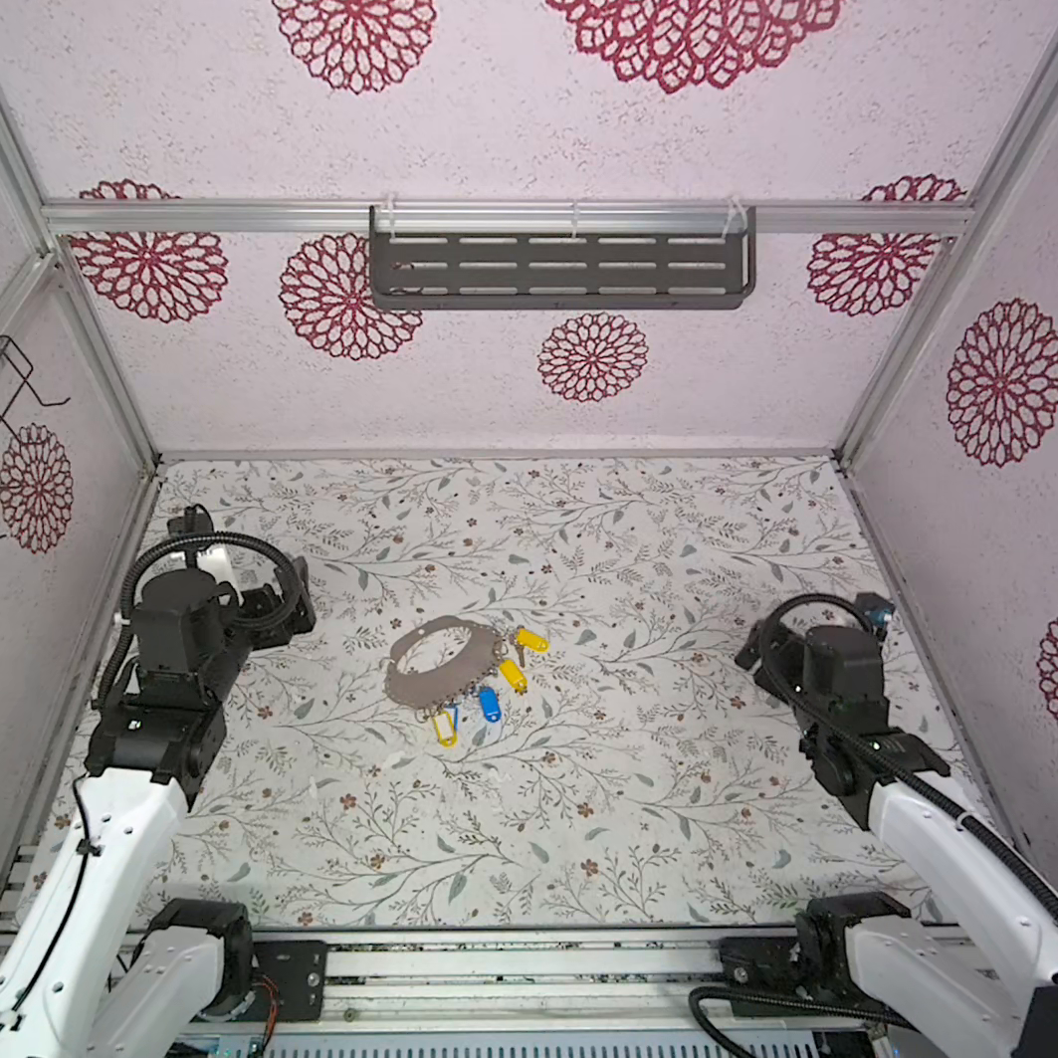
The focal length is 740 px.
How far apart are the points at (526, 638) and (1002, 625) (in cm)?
60.8
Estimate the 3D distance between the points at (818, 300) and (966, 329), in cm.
19.2
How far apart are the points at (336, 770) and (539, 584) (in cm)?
38.2
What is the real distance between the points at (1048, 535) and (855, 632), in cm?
39.7
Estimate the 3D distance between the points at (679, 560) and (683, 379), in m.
0.296
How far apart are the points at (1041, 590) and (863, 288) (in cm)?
46.6
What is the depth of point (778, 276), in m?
1.034
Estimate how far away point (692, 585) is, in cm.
108.0
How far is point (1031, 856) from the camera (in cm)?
88.2
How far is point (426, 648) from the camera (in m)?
1.012
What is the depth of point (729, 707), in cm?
95.4
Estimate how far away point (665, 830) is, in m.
0.857
